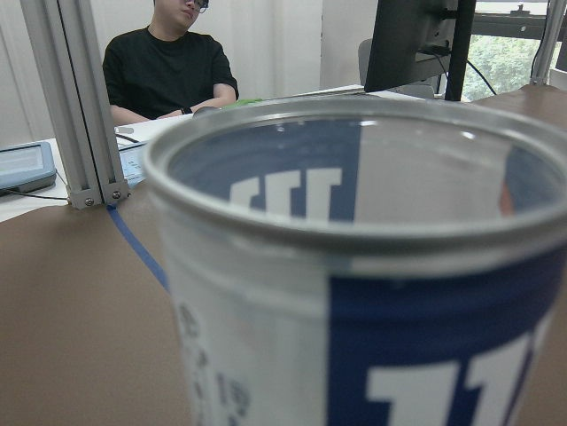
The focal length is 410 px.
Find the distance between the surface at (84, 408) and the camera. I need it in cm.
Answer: 26.7 cm.
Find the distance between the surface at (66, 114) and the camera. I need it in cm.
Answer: 45.6 cm.
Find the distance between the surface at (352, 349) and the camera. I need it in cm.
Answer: 10.5 cm.
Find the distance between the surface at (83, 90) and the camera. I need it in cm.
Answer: 45.5 cm.
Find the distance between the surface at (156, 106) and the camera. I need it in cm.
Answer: 152.5 cm.
